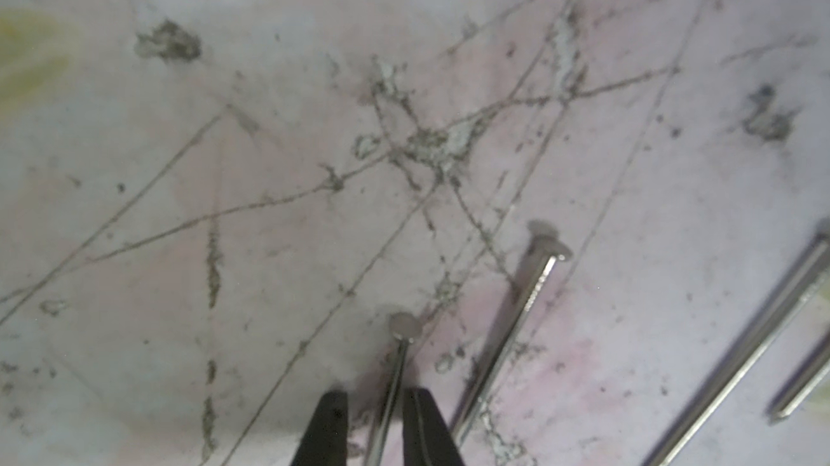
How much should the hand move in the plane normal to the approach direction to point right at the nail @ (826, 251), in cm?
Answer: right 9.9 centimetres; up 3.1 centimetres
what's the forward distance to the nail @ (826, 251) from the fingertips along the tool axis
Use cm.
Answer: about 1.5 centimetres
